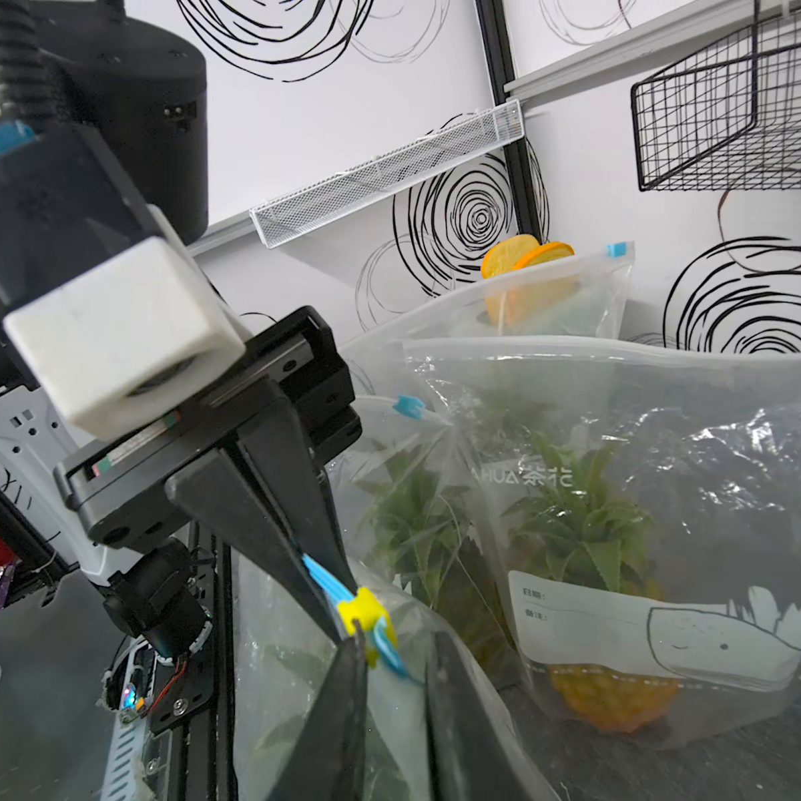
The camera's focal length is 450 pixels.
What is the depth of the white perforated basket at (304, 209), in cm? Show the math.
Actual size ~ 45.5 cm
Edges: (257, 230), (521, 115)
Size in pixels = sqrt((521 - 257)**2 + (230 - 115)**2) = 288 px
Depth = focal length * actual size / size in pixels = 450 * 45.5 / 288 = 71.1 cm
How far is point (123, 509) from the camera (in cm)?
13.6
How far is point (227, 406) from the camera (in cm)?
14.8
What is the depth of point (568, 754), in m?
0.342
